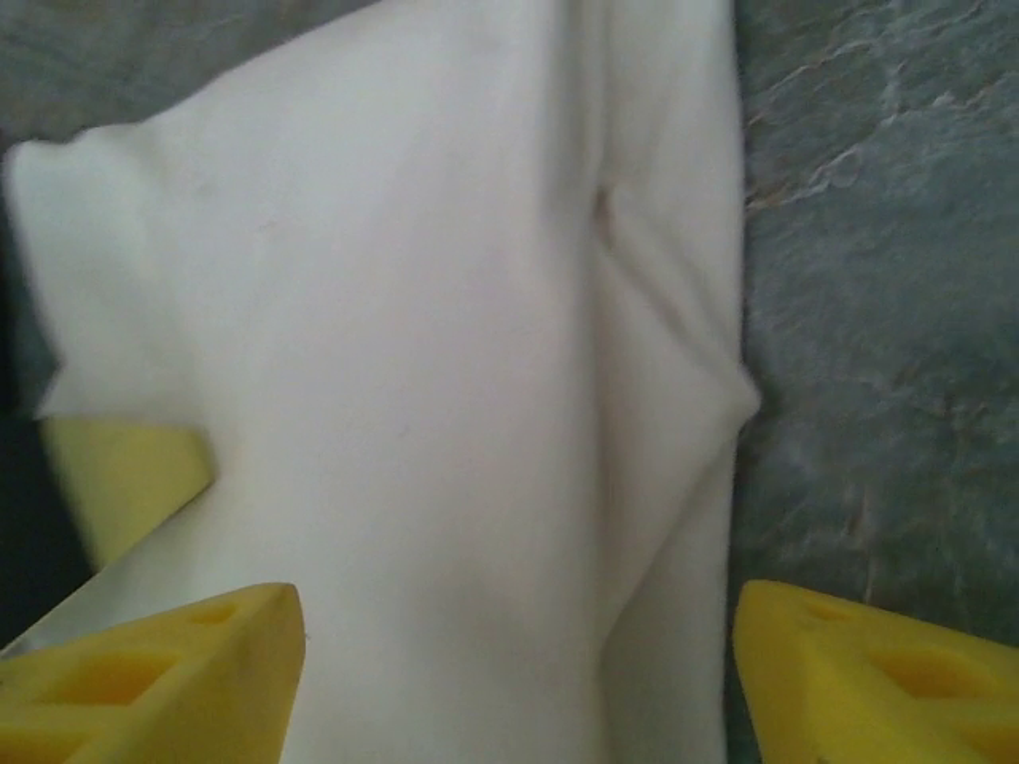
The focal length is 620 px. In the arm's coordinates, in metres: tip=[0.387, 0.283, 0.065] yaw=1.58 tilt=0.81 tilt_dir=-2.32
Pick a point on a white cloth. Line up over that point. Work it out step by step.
White cloth: pixel (422, 258)
Where the gripper would land: (612, 572)
Offset right in the image ~ -0.034 m
Offset up in the image ~ 0.062 m
Image right, in the arm's axes = (cos(yaw), sin(yaw)) = (cos(1.58), sin(1.58)) = (-0.009, 1.000)
Image up, in the arm's axes = (-sin(yaw), cos(yaw)) = (-1.000, -0.009)
Move = offset right * image right + offset up * image up = -0.034 * (-0.009, 1.000) + 0.062 * (-1.000, -0.009) = (-0.062, -0.035) m
Goal = tip + move = (0.387, 0.283) + (-0.062, -0.035) = (0.325, 0.248) m
Length of the move = sqrt((-0.062)**2 + (-0.035)**2) = 0.071 m
Lined up already (within 0.02 m)? 0.071 >= 0.02, so no
